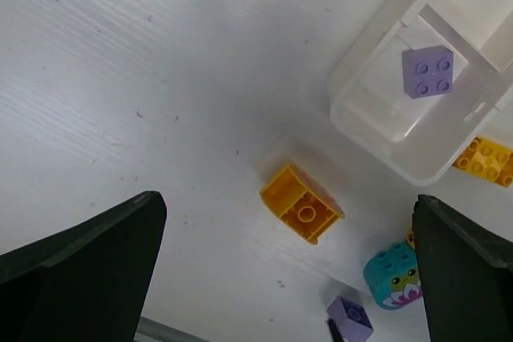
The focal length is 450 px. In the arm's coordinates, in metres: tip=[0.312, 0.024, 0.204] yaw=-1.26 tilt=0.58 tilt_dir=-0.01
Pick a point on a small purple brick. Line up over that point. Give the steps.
Small purple brick: pixel (430, 65)
Going straight down, the gripper lands at: (239, 89)
Error right in the image ≈ 0.134 m
Error up in the image ≈ 0.019 m
Image right, in the arm's axes = (cos(yaw), sin(yaw)) = (cos(-1.26), sin(-1.26)) = (0.306, -0.952)
Image up, in the arm's axes = (-sin(yaw), cos(yaw)) = (0.952, 0.306)
Move = error right * image right + error up * image up = 0.134 * (0.306, -0.952) + 0.019 * (0.952, 0.306) = (0.059, -0.122) m
Target = tip + move = (0.312, 0.024) + (0.059, -0.122) = (0.371, -0.098) m
Distance to move = sqrt(0.059^2 + (-0.122)^2) = 0.136 m
Lined up already (within 0.02 m)? 0.136 >= 0.02, so no
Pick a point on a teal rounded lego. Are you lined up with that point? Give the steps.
Teal rounded lego: pixel (392, 271)
Going straight down, the gripper lands at: (239, 89)
Error right in the image ≈ 0.120 m
Error up in the image ≈ -0.153 m
Image right, in the arm's axes = (cos(yaw), sin(yaw)) = (cos(-1.26), sin(-1.26)) = (0.306, -0.952)
Image up, in the arm's axes = (-sin(yaw), cos(yaw)) = (0.952, 0.306)
Move = error right * image right + error up * image up = 0.120 * (0.306, -0.952) + (-0.153) * (0.952, 0.306) = (-0.109, -0.161) m
Target = tip + move = (0.312, 0.024) + (-0.109, -0.161) = (0.203, -0.137) m
Distance to move = sqrt((-0.109)^2 + (-0.161)^2) = 0.194 m
Lined up (within 0.02 m)? 0.194 >= 0.02, so no
